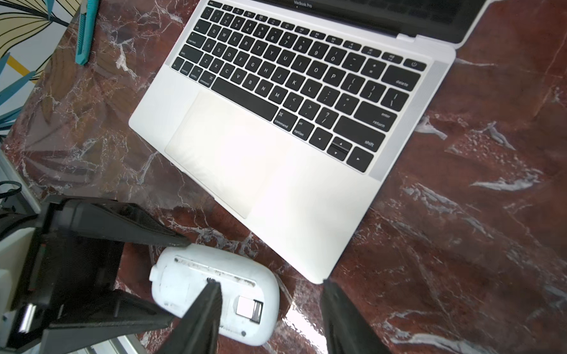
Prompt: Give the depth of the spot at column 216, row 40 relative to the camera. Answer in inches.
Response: 10.2in

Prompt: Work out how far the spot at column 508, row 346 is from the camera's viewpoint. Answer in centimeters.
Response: 14.7cm

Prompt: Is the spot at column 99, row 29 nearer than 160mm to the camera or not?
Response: no

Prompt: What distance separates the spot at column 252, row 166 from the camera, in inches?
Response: 8.4in

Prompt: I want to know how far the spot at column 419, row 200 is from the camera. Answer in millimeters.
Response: 175mm

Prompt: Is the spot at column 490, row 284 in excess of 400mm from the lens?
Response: no

